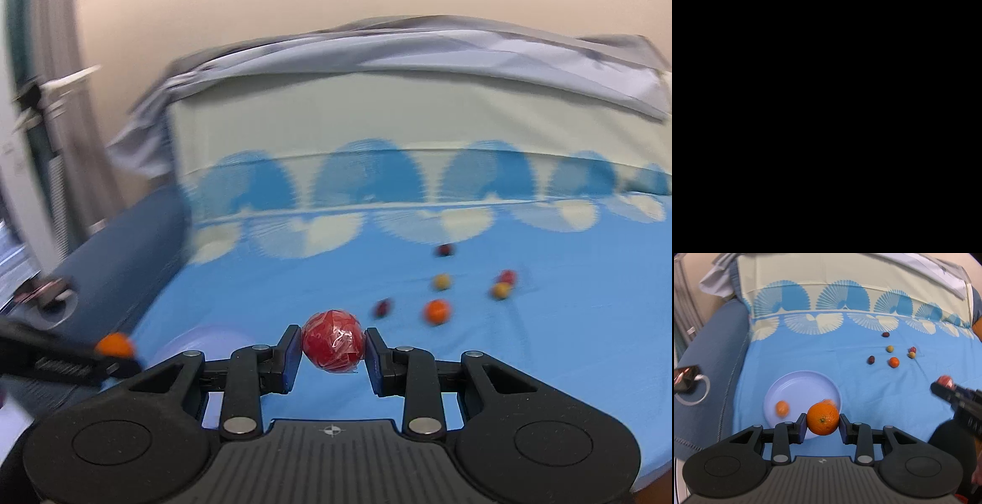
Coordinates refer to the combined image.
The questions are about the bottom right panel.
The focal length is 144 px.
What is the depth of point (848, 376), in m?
0.43
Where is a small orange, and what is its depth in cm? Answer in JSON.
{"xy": [782, 408], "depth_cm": 33.3}
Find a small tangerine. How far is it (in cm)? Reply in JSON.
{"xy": [894, 362], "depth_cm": 44.3}
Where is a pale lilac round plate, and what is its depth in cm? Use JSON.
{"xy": [789, 382], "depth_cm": 40.6}
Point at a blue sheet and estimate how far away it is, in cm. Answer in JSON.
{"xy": [866, 398], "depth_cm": 38.5}
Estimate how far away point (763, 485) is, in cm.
4.0
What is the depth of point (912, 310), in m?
0.66
